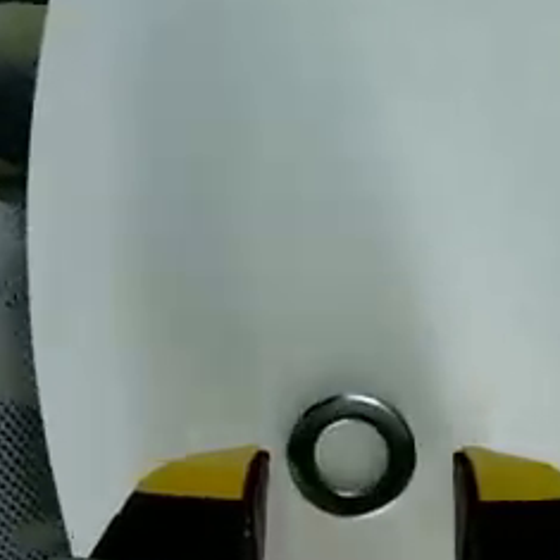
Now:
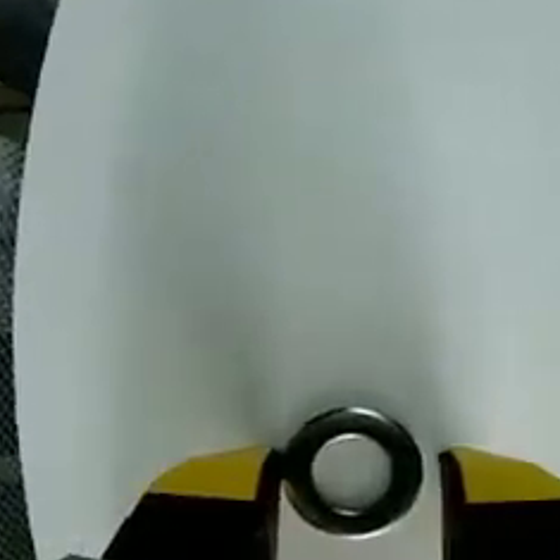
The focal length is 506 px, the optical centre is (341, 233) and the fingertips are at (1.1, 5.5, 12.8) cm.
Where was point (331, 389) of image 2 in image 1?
[326, 382]
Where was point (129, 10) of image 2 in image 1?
[106, 69]
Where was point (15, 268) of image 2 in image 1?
[30, 316]
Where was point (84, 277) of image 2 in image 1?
[97, 317]
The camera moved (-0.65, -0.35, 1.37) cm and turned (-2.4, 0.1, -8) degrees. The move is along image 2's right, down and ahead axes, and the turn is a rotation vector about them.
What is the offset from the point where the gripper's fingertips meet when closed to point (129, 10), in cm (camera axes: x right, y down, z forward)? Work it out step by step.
In image 1: (106, 69)
Lens distortion: too large to triangulate
Depth by eye ~ 16.0 cm
Right of the camera ~ -7.7 cm
Down from the camera ~ -8.1 cm
From the fingertips = (right, down, depth) - fingertips = (-7.7, -8.1, 16.0) - (1.1, 5.5, 12.8) = (-8.8, -13.6, 3.2) cm
Between the fingers? no
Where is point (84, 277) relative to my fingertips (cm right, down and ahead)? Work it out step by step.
In image 1: (97, 317)
Lens distortion: large, but it mostly cancels out here
With the camera's turn undone = (97, 317) rotated by (2.4, -0.1, 8) degrees = (89, 261)
Shift in y = 261 - 277 = -16 px
Pixels from centre = 261 - 233 = 28 px
Depth = (focal length * move down - pixels from centre * move ahead) / shift = (506 * (-0.35) - 28 * 1.37) / (-16) = (-177.1 - 38.36) / (-16) = -215.46 / (-16) = 13.5 cm
Right of the camera ~ -7.6 cm
Down from the camera ~ 1.3 cm
From the fingertips = (right, down, depth) - fingertips = (-7.6, 1.3, 13.5) - (1.1, 5.5, 12.8) = (-8.7, -4.2, 0.7) cm
Between the fingers? no
